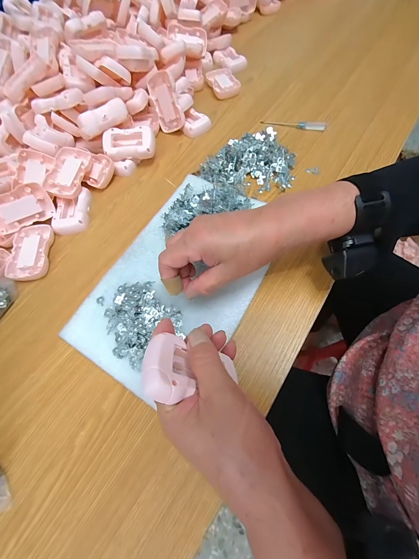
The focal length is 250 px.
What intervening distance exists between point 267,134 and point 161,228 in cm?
26.4

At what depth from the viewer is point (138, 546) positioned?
0.714 feet

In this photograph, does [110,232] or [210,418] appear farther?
[110,232]

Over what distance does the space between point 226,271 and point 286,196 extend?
0.334 feet

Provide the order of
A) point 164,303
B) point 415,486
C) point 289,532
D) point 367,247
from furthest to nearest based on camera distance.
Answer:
point 164,303 > point 367,247 > point 415,486 > point 289,532

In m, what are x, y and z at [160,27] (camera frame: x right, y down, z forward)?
(-0.116, -0.596, 0.579)

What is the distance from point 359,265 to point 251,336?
0.457 ft

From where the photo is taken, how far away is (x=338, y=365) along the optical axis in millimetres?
349

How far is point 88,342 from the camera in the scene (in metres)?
0.293

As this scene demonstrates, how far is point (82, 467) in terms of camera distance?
24.8cm

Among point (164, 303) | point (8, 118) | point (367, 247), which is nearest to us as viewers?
point (367, 247)

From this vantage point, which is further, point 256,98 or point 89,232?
point 256,98

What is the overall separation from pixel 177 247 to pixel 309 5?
3.255ft

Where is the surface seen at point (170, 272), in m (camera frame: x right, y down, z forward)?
(-0.040, -0.007, 0.250)

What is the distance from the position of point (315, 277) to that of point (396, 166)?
0.478 feet

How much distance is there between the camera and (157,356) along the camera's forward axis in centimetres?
18.9

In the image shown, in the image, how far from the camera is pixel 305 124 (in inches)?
17.87

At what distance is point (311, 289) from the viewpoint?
0.309 m

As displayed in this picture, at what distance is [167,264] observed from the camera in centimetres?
24.2

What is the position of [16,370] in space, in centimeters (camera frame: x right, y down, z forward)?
(-23.1, 10.9, 29.4)

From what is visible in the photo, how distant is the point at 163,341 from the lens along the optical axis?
0.200 m

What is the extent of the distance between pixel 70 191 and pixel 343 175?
0.445 metres

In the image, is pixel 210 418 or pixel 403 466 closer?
pixel 210 418
